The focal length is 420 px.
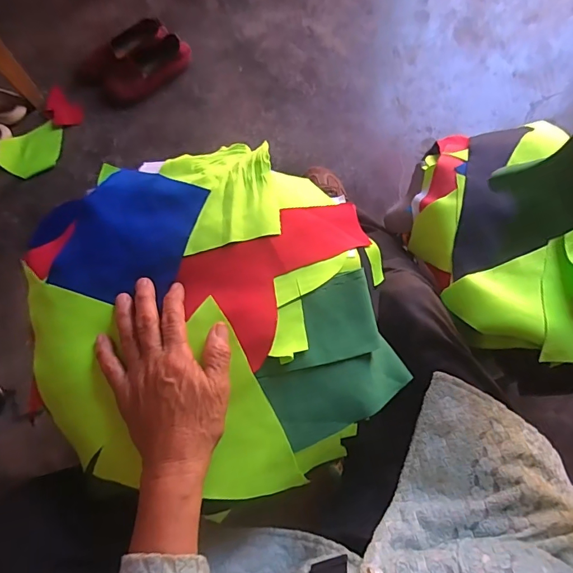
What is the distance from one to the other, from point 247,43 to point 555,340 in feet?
3.098

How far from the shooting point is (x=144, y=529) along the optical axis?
0.305 metres

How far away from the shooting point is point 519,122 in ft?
3.357

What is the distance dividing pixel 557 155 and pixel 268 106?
0.751 meters

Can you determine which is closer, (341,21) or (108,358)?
(108,358)

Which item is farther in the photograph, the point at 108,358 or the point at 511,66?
the point at 511,66

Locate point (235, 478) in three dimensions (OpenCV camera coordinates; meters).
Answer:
(-0.044, 0.165, 0.363)

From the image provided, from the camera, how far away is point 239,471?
364 millimetres

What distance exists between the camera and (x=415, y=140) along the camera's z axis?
38.96 inches

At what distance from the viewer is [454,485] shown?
39.2 centimetres

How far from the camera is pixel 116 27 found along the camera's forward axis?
102.0 centimetres

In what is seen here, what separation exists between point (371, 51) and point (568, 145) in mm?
833

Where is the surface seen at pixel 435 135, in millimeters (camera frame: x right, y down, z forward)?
(347, -352, 987)

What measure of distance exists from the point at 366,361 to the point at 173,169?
278 mm

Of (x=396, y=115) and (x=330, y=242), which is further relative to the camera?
(x=396, y=115)

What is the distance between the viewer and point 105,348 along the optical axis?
1.235ft

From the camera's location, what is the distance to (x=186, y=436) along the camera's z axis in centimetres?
32.6

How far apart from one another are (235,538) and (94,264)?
293mm

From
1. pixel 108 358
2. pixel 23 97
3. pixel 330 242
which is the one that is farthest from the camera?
pixel 23 97

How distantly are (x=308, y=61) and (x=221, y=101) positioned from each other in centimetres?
23.9

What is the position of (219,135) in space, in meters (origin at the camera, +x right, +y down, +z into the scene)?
(-0.156, -0.349, 0.976)

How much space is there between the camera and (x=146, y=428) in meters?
0.342

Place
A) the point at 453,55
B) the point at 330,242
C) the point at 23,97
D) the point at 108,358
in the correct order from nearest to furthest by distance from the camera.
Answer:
the point at 108,358 < the point at 330,242 < the point at 23,97 < the point at 453,55
